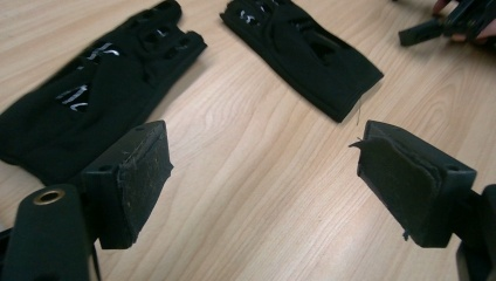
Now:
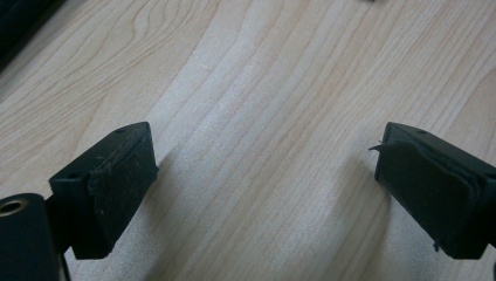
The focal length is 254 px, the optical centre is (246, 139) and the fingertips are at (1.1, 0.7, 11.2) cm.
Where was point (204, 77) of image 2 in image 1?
[244, 159]
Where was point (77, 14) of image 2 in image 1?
[172, 106]
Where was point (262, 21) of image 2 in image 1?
[277, 128]
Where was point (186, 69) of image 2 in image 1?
[234, 153]
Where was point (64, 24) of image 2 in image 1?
[165, 112]
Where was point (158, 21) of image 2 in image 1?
[219, 119]
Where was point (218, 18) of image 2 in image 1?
[252, 122]
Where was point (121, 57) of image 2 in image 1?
[198, 140]
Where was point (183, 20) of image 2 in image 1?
[233, 120]
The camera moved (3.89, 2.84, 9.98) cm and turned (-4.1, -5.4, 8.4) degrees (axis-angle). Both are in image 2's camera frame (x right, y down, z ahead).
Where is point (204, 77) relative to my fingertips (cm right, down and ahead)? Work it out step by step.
In image 1: (244, 159)
Lens distortion: small
Corrected for the turn = (244, 159) rotated by (4.1, 5.4, -8.4) degrees = (270, 139)
Shift in x = 270 - 204 = 66 px
Pixels from centre = 270 - 246 = 24 px
Depth = (focal length * move right - pixels from centre * move ahead) / shift = (254 * 3.89 - 24 * 9.98) / 66 = (988.06 - 239.52) / 66 = 748.54 / 66 = 11.3 cm
Right of the camera = (x - centre x) * depth / focal length = (204 - 246) * 11.3 / 254 = -1.9 cm
Down from the camera = (y - centre y) * depth / focal length = (77 - 139) * 11.3 / 254 = -2.8 cm
Offset = (right, down, depth) - fingertips = (-1.9, -2.8, 11.3) - (1.1, 0.7, 11.2) = (-3.0, -3.5, 0.1) cm
Would the fingertips close on that exact spot? no
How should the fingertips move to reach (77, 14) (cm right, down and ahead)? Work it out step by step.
In image 1: (172, 106)
Lens distortion: small
Corrected for the turn = (172, 106) rotated by (4.1, 5.4, -8.4) degrees = (191, 98)
Shift in x = 191 - 77 = 114 px
Pixels from centre = 191 - 246 = -55 px
Depth = (focal length * move right - pixels from centre * move ahead) / shift = (254 * 3.89 - (-55) * 9.98) / 114 = (988.06 - (-548.9)) / 114 = 1536.96 / 114 = 13.5 cm
Right of the camera = (x - centre x) * depth / focal length = (77 - 246) * 13.5 / 254 = -9.0 cm
Down from the camera = (y - centre y) * depth / focal length = (14 - 139) * 13.5 / 254 = -6.6 cm
Offset = (right, down, depth) - fingertips = (-9.0, -6.6, 13.5) - (1.1, 0.7, 11.2) = (-10.1, -7.3, 2.3) cm
Would the fingertips close on that exact spot? no
